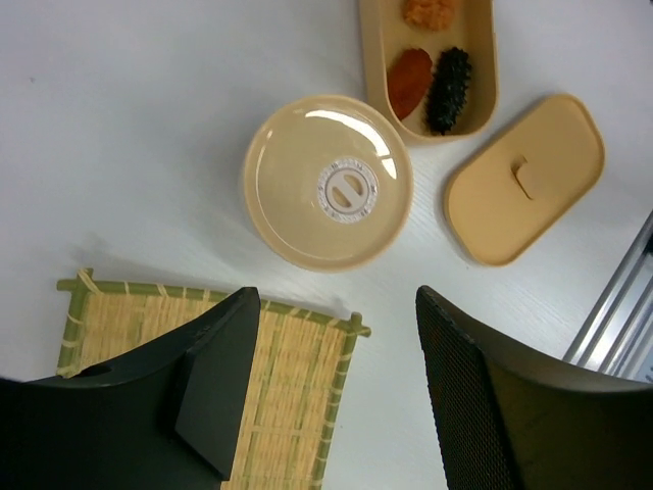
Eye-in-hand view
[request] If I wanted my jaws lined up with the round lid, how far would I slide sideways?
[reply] 5 mm left
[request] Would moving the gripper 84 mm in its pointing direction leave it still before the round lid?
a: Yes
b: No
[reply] a
